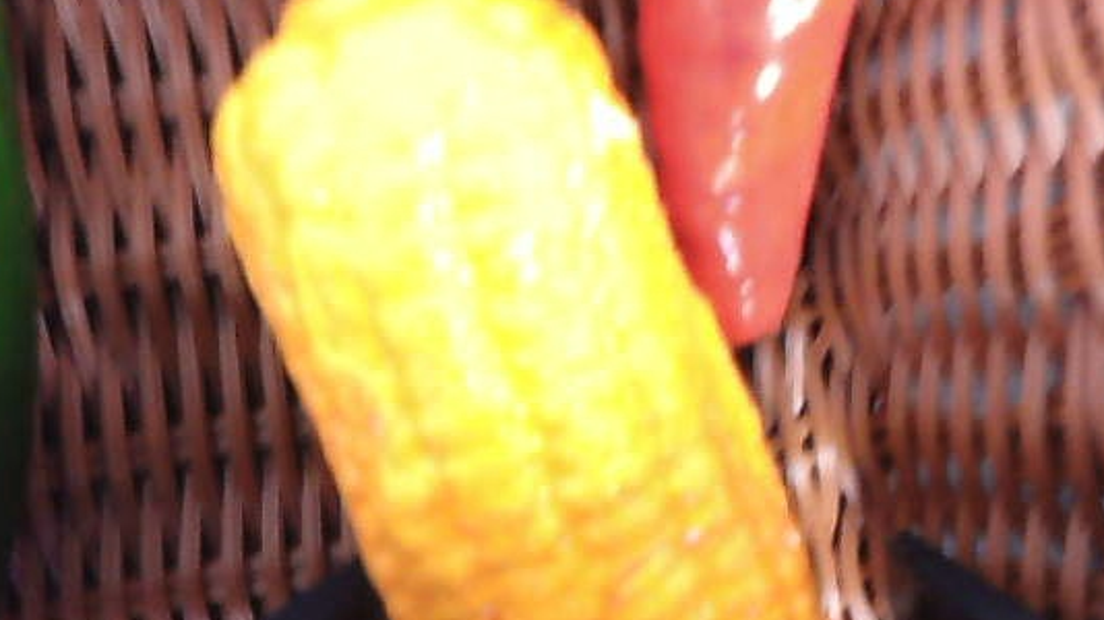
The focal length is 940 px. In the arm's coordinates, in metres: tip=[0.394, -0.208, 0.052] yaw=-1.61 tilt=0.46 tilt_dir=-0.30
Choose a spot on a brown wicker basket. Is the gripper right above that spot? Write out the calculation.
Brown wicker basket: at (1030, 366)
Where the gripper would land: (655, 563)
Error right in the picture ~ 0.044 m
Error up in the picture ~ 0.025 m
Picture right, in the arm's axes = (cos(yaw), sin(yaw)) = (cos(-1.61), sin(-1.61)) = (-0.039, -0.999)
Picture up, in the arm's axes = (-sin(yaw), cos(yaw)) = (0.999, -0.039)
Move = error right * picture right + error up * picture up = 0.044 * (-0.039, -0.999) + 0.025 * (0.999, -0.039) = (0.023, -0.045) m
Goal = tip + move = (0.394, -0.208) + (0.023, -0.045) = (0.417, -0.253) m
Distance to move = sqrt(0.023**2 + (-0.045)**2) = 0.051 m
Lined up (within 0.02 m)? 0.051 >= 0.02, so no
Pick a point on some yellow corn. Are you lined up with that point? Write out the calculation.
Yellow corn: at (505, 352)
Where the gripper would land: (655, 563)
Error right in the picture ~ -0.018 m
Error up in the picture ~ 0.025 m
Picture right, in the arm's axes = (cos(yaw), sin(yaw)) = (cos(-1.61), sin(-1.61)) = (-0.039, -0.999)
Picture up, in the arm's axes = (-sin(yaw), cos(yaw)) = (0.999, -0.039)
Move = error right * picture right + error up * picture up = -0.018 * (-0.039, -0.999) + 0.025 * (0.999, -0.039) = (0.026, 0.017) m
Goal = tip + move = (0.394, -0.208) + (0.026, 0.017) = (0.420, -0.191) m
Distance to move = sqrt(0.026**2 + 0.017**2) = 0.031 m
Lined up (within 0.02 m)? 0.031 >= 0.02, so no
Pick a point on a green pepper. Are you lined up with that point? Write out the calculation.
Green pepper: at (1, 193)
Where the gripper would land: (655, 563)
Error right in the picture ~ -0.077 m
Error up in the picture ~ 0.046 m
Picture right, in the arm's axes = (cos(yaw), sin(yaw)) = (cos(-1.61), sin(-1.61)) = (-0.039, -0.999)
Picture up, in the arm's axes = (-sin(yaw), cos(yaw)) = (0.999, -0.039)
Move = error right * picture right + error up * picture up = -0.077 * (-0.039, -0.999) + 0.046 * (0.999, -0.039) = (0.049, 0.075) m
Goal = tip + move = (0.394, -0.208) + (0.049, 0.075) = (0.443, -0.133) m
Distance to move = sqrt(0.049**2 + 0.075**2) = 0.090 m
Lined up (within 0.02 m)? 0.090 >= 0.02, so no
